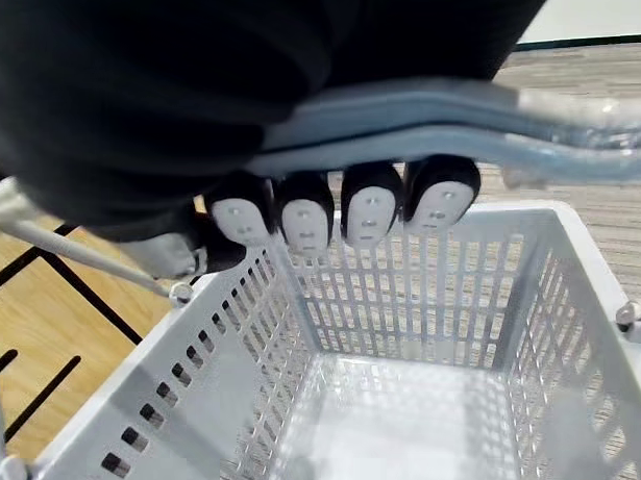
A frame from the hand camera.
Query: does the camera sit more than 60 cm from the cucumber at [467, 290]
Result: This image doesn't seem to have a cucumber in it.
Query: What's the distance from my viewpoint to the basket at [403, 294]? A rough figure will do.
Result: About 31 cm.
Query: I need to know: is the surface at [605, 352] over 8 cm from the camera?
Result: Yes.
